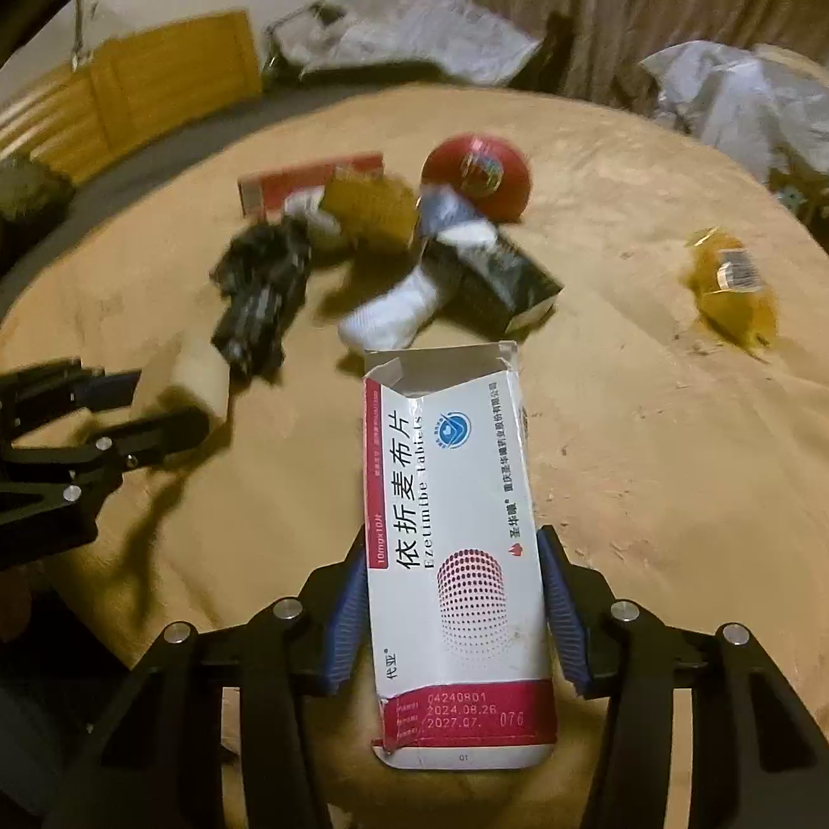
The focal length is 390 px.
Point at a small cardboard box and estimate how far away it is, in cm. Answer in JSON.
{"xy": [456, 588], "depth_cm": 9.3}
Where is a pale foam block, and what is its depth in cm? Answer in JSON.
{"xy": [187, 372], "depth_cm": 12.7}
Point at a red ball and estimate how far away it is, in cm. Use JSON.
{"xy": [484, 168], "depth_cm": 20.7}
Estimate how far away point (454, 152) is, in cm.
20.9
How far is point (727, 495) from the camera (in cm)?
14.0
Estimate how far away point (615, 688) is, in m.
0.057
